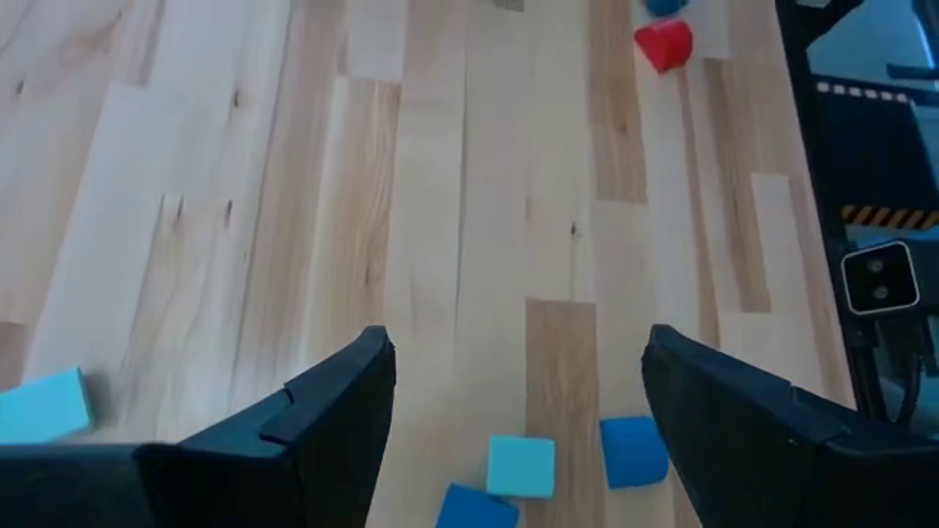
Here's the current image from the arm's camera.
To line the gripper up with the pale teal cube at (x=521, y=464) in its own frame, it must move thirteen centimetres down.
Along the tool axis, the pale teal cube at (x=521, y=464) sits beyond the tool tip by ten centimetres.
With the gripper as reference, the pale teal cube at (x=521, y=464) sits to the right.
